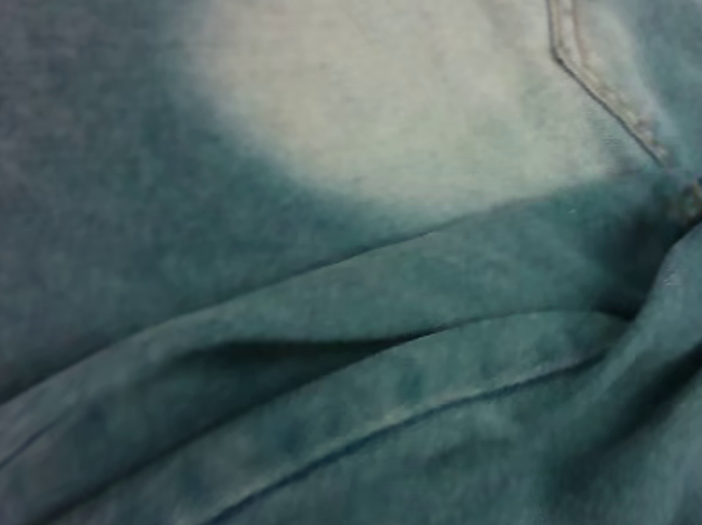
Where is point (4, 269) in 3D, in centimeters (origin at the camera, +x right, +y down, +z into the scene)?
(-6.5, 0.2, 21.2)

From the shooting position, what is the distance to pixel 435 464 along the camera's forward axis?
0.759ft

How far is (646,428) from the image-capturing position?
25.9 centimetres

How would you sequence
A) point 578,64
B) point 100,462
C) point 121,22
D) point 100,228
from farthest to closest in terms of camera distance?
point 578,64 > point 121,22 > point 100,228 > point 100,462

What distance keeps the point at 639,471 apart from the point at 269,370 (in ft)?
0.31

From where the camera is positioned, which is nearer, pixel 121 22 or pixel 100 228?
pixel 100 228

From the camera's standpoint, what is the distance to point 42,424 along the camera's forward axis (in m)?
0.18

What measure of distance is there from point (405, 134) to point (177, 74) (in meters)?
0.06

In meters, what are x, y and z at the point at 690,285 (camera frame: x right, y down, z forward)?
(0.082, 0.006, 0.264)

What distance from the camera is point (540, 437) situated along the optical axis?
245 mm

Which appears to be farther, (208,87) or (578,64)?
(578,64)

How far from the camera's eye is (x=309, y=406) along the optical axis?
0.684 ft

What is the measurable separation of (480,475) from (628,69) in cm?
16.6

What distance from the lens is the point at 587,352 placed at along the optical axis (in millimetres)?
253

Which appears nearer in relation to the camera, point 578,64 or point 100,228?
point 100,228

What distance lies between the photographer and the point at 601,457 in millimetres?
253

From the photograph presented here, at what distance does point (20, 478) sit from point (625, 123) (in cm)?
22.0

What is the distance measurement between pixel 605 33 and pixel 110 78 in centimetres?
17.2

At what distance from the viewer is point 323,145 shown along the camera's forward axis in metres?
0.27

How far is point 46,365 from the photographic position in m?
0.20

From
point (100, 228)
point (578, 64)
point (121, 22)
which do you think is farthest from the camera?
point (578, 64)

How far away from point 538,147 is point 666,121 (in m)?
0.06

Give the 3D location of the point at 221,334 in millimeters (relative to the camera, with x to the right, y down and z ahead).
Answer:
(-24, 13, 203)
